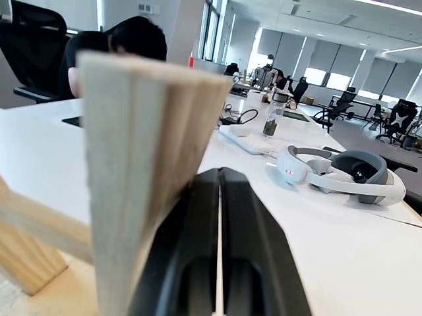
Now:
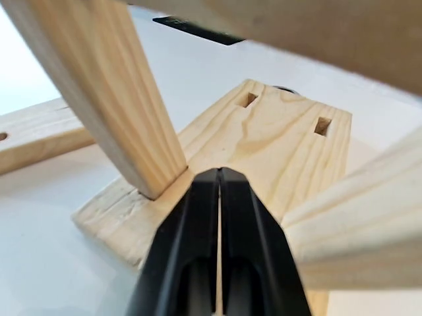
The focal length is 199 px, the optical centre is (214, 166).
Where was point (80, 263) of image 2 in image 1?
out of view
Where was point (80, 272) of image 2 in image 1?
out of view
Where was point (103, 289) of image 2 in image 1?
out of view
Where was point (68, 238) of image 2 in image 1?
out of view
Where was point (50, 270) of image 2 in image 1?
out of view
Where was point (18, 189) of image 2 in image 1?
out of view
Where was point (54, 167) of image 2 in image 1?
out of view
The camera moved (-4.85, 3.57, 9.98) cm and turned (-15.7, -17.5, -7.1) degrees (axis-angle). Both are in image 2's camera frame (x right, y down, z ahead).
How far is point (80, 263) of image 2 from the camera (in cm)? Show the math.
In image 1: out of view, so can't triangulate
Depth by eye ≈ 11.7 cm
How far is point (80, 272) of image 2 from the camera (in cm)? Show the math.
In image 1: out of view, so can't triangulate
Depth by eye ≈ 11.5 cm
